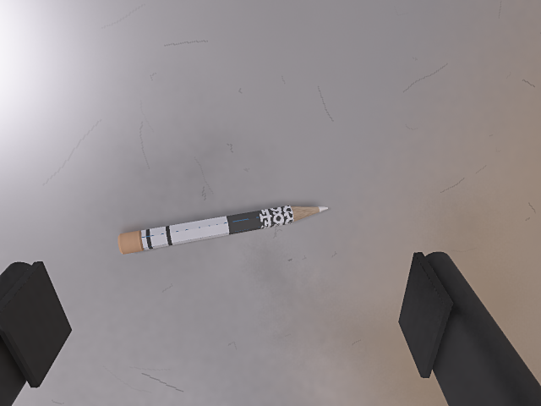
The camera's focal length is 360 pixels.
the pencil at (212, 227) depth from viewpoint: 18.7 cm
depth at the spot at pixel (236, 189): 19.6 cm
distance from camera to the spot at pixel (176, 197): 18.9 cm
camera-to-spot at pixel (120, 2) distance: 16.5 cm
